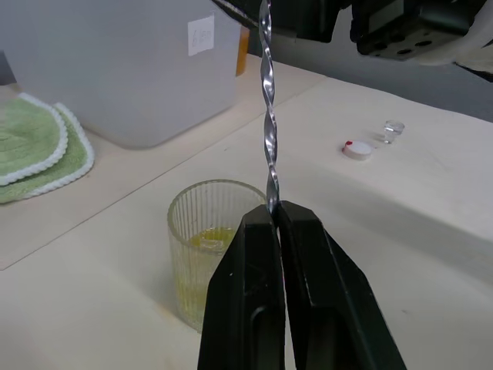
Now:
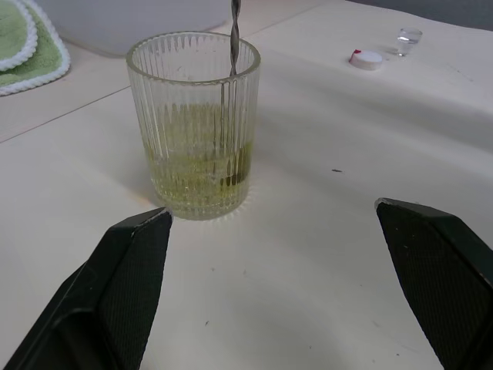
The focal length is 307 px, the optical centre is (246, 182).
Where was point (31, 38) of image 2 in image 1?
[63, 141]
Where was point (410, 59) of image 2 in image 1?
[396, 147]
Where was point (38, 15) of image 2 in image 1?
[69, 120]
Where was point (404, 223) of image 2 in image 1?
on the gripper
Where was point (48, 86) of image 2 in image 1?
[75, 184]
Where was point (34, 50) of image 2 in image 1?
[64, 152]
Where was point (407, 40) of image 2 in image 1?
[392, 130]
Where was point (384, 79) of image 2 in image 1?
[374, 171]
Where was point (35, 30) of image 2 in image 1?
[66, 134]
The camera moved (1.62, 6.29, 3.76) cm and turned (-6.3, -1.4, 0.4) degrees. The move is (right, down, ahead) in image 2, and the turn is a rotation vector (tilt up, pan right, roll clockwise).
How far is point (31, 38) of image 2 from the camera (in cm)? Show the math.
In image 1: (63, 141)
Lens distortion: small
Without the rotation = (63, 141) rotated by (6.3, 1.4, -0.4) degrees = (69, 108)
Disparity in y = 108 − 38 = 70 px
Pixels from centre = 108 − 182 = -74 px
Depth = (focal length × move down − pixels from centre × move ahead) / disparity = (307 × 6.29 − (-74) × 3.76) / 70 = (1931.03 − (-278.24)) / 70 = 2209.27 / 70 = 31.6 cm
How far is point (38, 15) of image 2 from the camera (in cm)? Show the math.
In image 1: (69, 120)
Lens distortion: small
Without the rotation = (69, 120) rotated by (6.3, 1.4, -0.4) degrees = (73, 86)
Disparity in y = 86 − 15 = 71 px
Pixels from centre = 86 − 182 = -96 px
Depth = (focal length × move down − pixels from centre × move ahead) / disparity = (307 × 6.29 − (-96) × 3.76) / 71 = (1931.03 − (-360.96)) / 71 = 2291.99 / 71 = 32.3 cm
